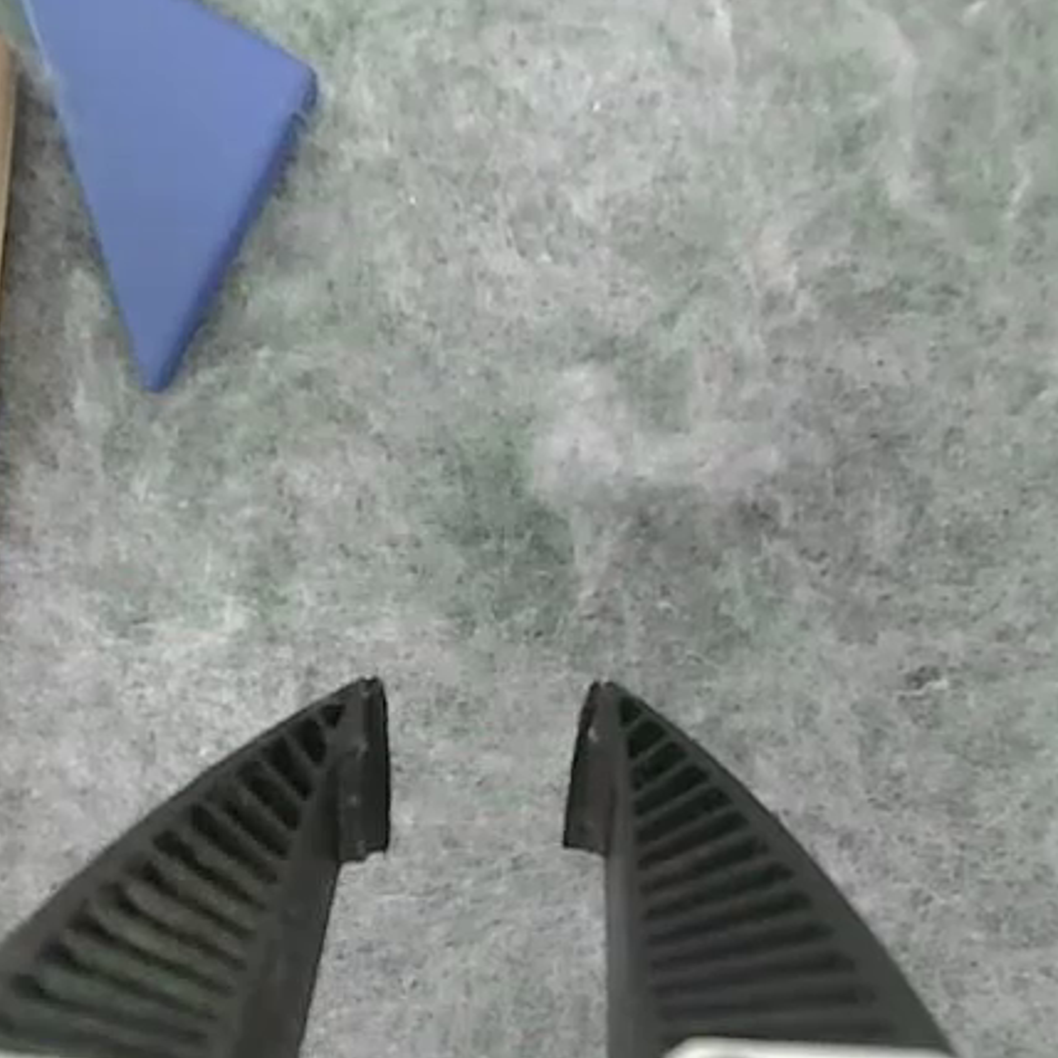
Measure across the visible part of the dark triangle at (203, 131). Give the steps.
Real size ≈ 3.4 cm
Edges: (75, 173), (315, 95)
Size in pixels = √((315 − 75)² + (173 − 95)²) = 252 px
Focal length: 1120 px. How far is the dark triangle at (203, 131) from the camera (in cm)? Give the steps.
Depth = focal length × real size ÷ size in pixels = 1120 × 3.4 ÷ 252 = 15.1 cm
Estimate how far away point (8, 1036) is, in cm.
7.9
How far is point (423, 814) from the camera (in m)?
0.160
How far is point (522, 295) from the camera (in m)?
0.158
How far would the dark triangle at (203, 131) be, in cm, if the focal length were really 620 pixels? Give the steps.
Depth = focal length × real size ÷ size in pixels = 620 × 3.4 ÷ 252 = 8.4 cm
